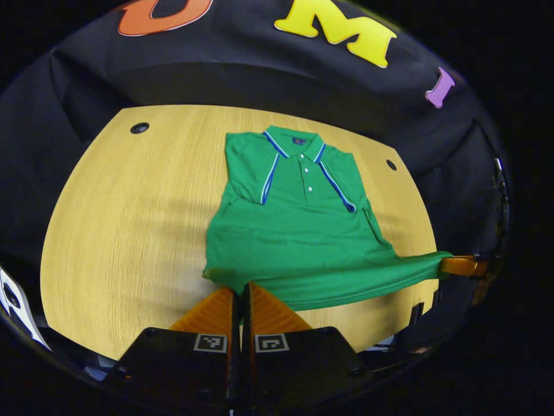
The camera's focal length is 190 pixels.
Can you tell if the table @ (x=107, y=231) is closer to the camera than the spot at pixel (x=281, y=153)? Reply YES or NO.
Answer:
YES
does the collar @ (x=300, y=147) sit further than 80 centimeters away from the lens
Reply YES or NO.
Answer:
NO
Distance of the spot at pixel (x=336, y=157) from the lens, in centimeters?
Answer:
Approximately 47.9 centimeters.
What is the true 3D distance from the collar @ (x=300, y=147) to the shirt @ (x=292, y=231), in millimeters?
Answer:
Looks like 260 millimeters.
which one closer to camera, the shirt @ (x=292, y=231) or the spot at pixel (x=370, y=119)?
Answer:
The shirt @ (x=292, y=231), it seems.
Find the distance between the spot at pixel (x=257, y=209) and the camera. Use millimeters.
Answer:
Estimated at 326 millimeters.
